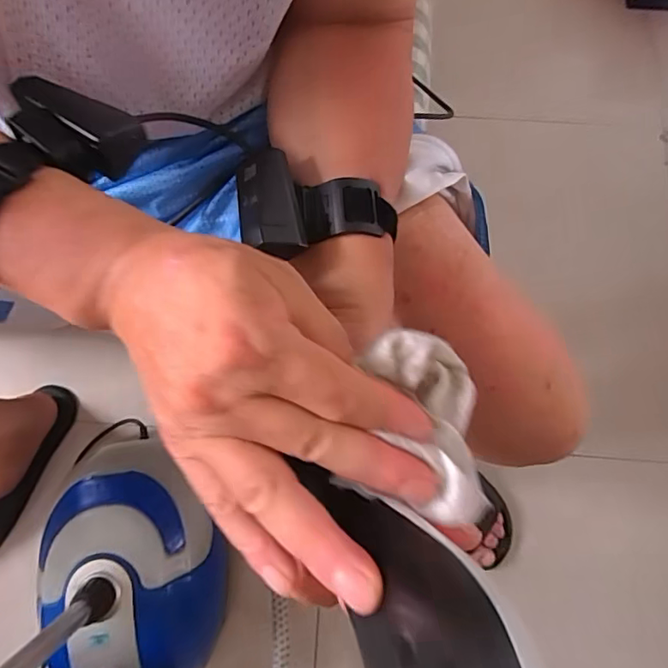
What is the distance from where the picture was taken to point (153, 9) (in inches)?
10.30

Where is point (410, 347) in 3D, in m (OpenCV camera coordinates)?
(0.033, 0.004, 0.230)

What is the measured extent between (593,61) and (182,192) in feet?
3.762

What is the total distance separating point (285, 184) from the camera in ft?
0.980

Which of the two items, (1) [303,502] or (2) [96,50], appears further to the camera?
(2) [96,50]

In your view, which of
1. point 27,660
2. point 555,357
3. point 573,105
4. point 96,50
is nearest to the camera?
point 96,50

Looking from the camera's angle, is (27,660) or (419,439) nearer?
(419,439)

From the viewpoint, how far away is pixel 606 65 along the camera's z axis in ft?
3.626

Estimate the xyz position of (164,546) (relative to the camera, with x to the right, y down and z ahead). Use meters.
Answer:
(-0.202, 0.243, 0.657)

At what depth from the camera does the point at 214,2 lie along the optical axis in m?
0.278

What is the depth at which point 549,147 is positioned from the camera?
1.199m

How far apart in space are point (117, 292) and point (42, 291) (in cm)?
3.8

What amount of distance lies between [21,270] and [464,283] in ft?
0.879

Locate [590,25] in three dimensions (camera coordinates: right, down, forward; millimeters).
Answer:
(597, -722, 1124)

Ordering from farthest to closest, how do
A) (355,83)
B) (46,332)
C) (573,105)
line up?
(573,105)
(46,332)
(355,83)

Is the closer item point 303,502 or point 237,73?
point 303,502

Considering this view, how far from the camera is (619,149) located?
3.581 feet

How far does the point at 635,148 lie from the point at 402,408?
3.645 ft

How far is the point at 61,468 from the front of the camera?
2.916 ft

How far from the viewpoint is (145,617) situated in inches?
24.94

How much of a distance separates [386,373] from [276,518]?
7.2cm

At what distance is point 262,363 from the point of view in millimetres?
204

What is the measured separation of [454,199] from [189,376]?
0.283 meters
